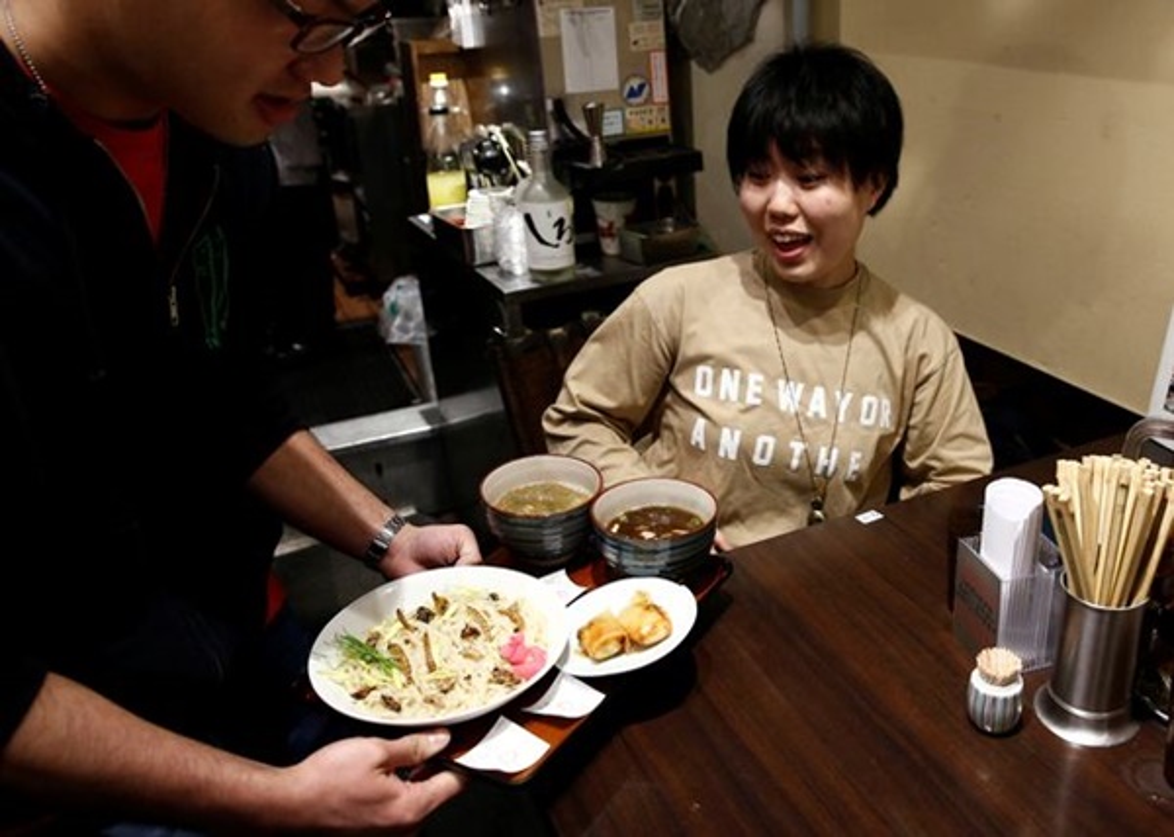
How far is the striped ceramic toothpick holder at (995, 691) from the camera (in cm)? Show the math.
Edges: (996, 646), (996, 736)
Real size ≈ 10.2 cm
Apparent size = 736 - 646 = 90 px
Focal length ≈ 910 px
Depth = focal length * real size / apparent size = 910 * 10.2 / 90 = 103.1 cm
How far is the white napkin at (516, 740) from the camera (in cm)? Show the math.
Edges: (478, 771), (579, 680)
Real size ≈ 15.9 cm
Apparent size = sqrt((579 - 478)^2 + (771 - 680)^2) = 136 px
Depth = focal length * real size / apparent size = 910 * 15.9 / 136 = 106.4 cm
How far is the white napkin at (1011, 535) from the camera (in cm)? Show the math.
Edges: (1014, 477), (1004, 580)
Real size ≈ 12.4 cm
Apparent size = sqrt((1014 - 1004)^2 + (580 - 477)^2) = 103 px
Depth = focal length * real size / apparent size = 910 * 12.4 / 103 = 109.6 cm
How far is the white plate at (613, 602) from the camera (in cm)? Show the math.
Edges: (569, 634), (697, 616)
Real size ≈ 17.2 cm
Apparent size = sqrt((697 - 569)^2 + (634 - 616)^2) = 129 px
Depth = focal length * real size / apparent size = 910 * 17.2 / 129 = 121.3 cm
